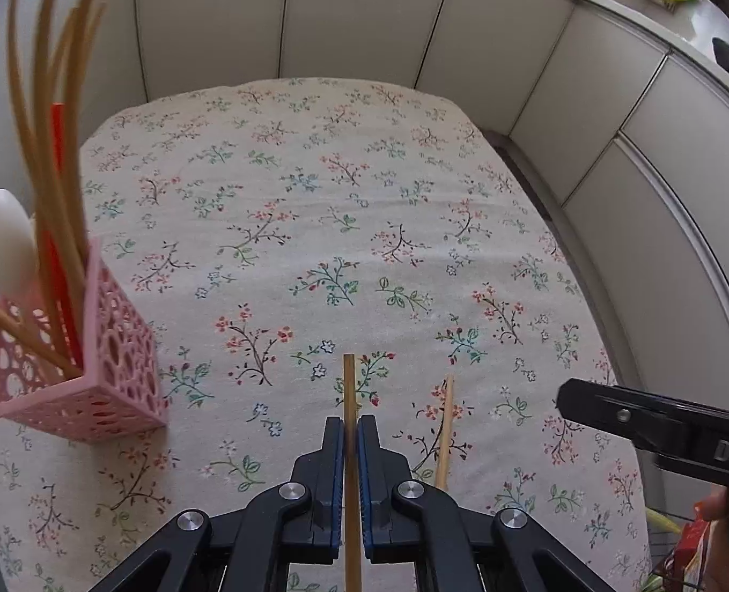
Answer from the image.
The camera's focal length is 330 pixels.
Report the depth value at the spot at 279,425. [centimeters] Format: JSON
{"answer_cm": 18.8}

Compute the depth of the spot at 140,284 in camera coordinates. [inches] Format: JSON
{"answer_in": 8.6}

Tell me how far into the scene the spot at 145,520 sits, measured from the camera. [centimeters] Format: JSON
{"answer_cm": 13.3}

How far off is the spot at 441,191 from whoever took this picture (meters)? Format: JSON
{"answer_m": 0.348}

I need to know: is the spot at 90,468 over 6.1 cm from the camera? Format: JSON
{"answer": true}

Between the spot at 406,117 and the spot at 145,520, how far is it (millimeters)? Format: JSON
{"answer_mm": 530}

